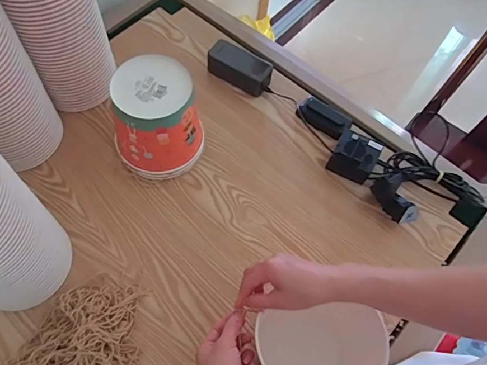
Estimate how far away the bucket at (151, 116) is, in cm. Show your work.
Edges: (156, 54), (156, 178)
Real size ≈ 21.5 cm
Apparent size = 178 − 54 = 124 px
Focal length ≈ 390 px
Distance = focal length × real size / apparent size = 390 × 21.5 / 124 = 67.6 cm
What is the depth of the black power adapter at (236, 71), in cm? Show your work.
Edges: (208, 50), (268, 84)
Real size ≈ 14.1 cm
Apparent size = √((268 − 208)² + (84 − 50)²) = 69 px
Distance = focal length × real size / apparent size = 390 × 14.1 / 69 = 79.7 cm
